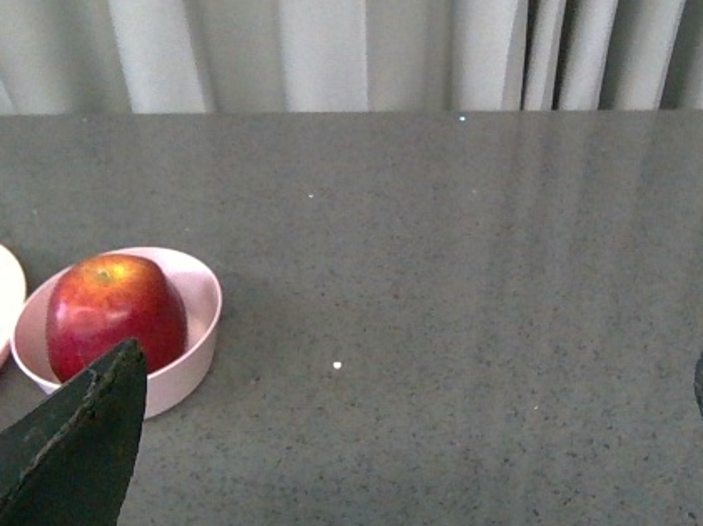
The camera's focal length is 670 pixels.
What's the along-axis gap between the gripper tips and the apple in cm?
20.9
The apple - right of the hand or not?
Nope.
